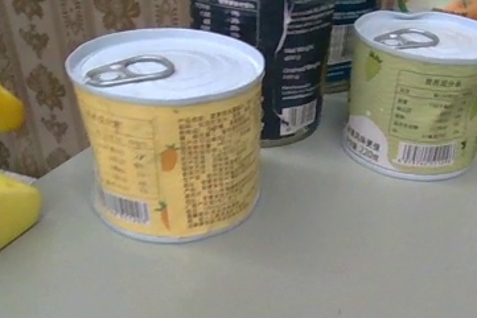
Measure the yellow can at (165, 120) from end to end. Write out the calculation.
Actual size ≈ 9.2 cm
Edges: (165, 28), (165, 242)
Size in pixels = 242 - 28 = 214 px
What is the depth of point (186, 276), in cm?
19.5
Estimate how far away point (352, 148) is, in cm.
27.2
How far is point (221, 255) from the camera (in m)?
0.205
